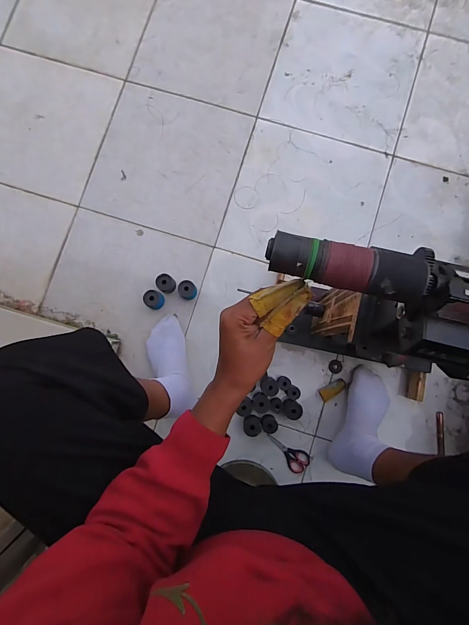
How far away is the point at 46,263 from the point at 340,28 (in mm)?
1081

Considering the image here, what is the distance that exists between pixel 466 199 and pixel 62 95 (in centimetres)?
118.2

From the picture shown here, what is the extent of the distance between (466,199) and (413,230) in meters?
0.17

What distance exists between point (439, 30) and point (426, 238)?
24.52 inches

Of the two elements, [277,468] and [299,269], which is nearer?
[299,269]

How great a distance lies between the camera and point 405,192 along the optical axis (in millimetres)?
892

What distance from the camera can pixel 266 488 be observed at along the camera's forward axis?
1.752ft

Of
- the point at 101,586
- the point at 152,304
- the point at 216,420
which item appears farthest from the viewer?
the point at 152,304

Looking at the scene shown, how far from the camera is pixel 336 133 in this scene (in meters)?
0.91

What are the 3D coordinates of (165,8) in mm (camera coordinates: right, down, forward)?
(-205, -900, 948)

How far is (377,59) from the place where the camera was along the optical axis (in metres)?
0.93

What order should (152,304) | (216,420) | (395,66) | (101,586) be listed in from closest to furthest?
(101,586) < (216,420) < (152,304) < (395,66)

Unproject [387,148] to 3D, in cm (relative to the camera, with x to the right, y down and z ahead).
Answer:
(43.3, -46.2, 90.5)

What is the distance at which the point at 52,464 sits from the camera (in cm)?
39.2

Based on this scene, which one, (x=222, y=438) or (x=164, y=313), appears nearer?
(x=222, y=438)

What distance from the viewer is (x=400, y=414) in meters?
0.83

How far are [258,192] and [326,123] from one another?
0.28m

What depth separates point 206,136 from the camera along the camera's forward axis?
91.4 centimetres

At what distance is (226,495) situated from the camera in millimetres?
527

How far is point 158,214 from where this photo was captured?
2.915ft

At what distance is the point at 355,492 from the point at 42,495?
1.533 ft

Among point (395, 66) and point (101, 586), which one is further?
point (395, 66)

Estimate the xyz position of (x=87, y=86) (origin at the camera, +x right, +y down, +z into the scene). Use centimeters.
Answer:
(-42.6, -65.7, 93.0)
